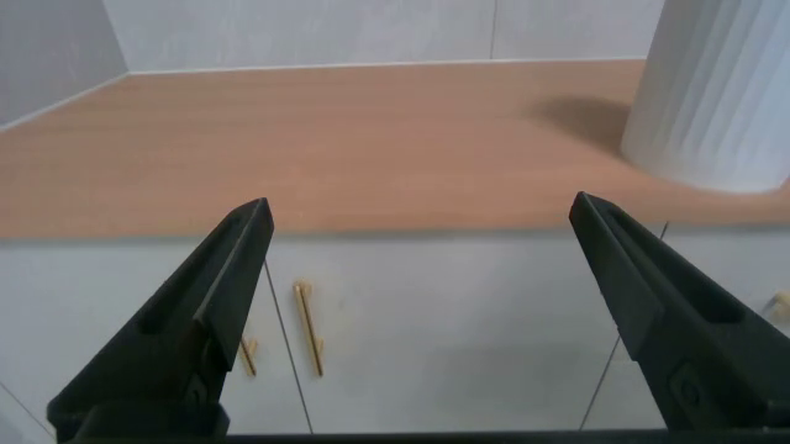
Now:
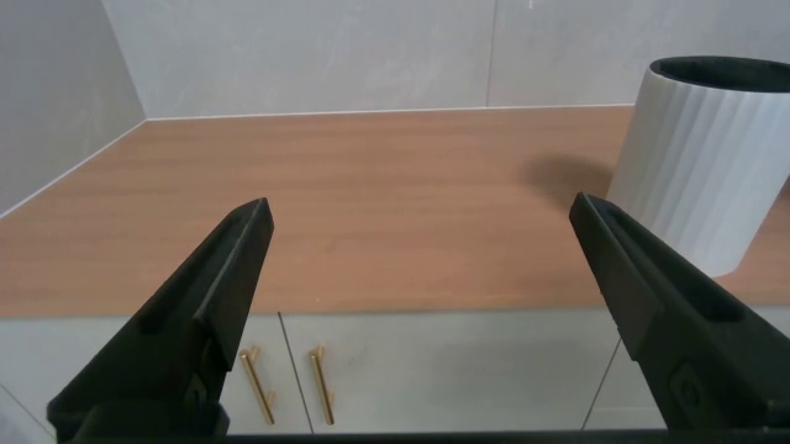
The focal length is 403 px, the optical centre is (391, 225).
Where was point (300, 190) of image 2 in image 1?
[288, 126]
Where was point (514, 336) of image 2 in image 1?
[526, 269]
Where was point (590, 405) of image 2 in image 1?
[609, 357]
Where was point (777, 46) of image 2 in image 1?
out of view
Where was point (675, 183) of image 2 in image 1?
[716, 81]
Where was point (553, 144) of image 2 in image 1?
[564, 89]
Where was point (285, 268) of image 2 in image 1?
[266, 190]
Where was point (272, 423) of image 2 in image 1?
[253, 375]
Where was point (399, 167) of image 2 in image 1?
[397, 107]
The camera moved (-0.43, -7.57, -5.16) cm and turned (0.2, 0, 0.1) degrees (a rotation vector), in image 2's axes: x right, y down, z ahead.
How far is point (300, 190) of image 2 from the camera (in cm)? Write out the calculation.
In image 1: (288, 126)
Lens distortion: small
Corrected for the turn = (288, 126) rotated by (-0.2, 0, -0.1) degrees = (288, 128)
Parallax in y = 128 − 190 = -62 px
Pixels from centre = 128 − 225 = -97 px
Depth = (focal length × move down − pixels from centre × move ahead) / parallax = (403 × (-7.57) − (-97) × (-5.16)) / (-62) = (-3050.71 − 500.52) / (-62) = -3551.23 / (-62) = 57.3 cm
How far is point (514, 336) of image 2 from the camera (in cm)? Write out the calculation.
In image 1: (526, 269)
Lens distortion: small
Corrected for the turn = (526, 269) rotated by (-0.2, 0, -0.1) degrees = (526, 270)
Parallax in y = 270 − 336 = -66 px
Pixels from centre = 270 − 225 = 45 px
Depth = (focal length × move down − pixels from centre × move ahead) / parallax = (403 × (-7.57) − 45 × (-5.16)) / (-66) = (-3050.71 − (-232.2)) / (-66) = -2818.51 / (-66) = 42.7 cm
